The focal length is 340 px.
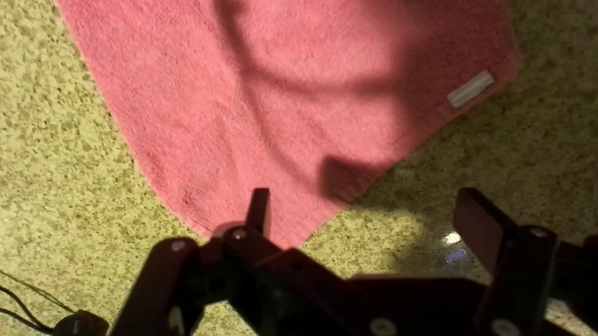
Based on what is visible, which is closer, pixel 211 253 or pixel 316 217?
pixel 211 253

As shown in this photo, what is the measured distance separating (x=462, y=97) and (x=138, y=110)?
0.759ft

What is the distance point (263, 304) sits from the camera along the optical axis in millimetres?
98

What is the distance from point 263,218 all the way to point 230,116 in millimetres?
145

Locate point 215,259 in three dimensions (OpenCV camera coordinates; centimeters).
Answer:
(-2.8, 2.9, 11.0)

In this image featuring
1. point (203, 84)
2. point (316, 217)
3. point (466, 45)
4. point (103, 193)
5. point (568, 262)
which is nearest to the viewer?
point (568, 262)

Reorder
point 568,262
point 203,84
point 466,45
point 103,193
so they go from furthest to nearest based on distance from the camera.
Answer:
point 103,193 → point 203,84 → point 466,45 → point 568,262

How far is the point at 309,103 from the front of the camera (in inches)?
9.55

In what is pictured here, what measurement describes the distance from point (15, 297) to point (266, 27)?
0.39 m

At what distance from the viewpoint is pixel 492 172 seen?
0.24 m

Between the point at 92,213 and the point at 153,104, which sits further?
the point at 92,213

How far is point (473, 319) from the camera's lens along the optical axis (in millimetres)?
81

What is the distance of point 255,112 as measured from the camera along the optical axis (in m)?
0.25

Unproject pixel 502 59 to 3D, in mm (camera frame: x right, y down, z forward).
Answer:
(114, -62, 195)

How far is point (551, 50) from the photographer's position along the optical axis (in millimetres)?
210

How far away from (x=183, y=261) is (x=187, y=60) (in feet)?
0.61

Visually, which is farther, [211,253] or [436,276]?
[436,276]

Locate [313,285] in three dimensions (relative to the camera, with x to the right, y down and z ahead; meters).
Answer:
(0.003, 0.029, 0.084)

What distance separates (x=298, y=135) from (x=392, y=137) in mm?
68

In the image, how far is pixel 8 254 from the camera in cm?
34.2

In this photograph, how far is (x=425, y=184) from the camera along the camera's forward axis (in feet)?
0.83

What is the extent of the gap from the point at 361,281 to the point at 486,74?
16.0 centimetres

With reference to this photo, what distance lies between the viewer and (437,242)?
0.886 ft
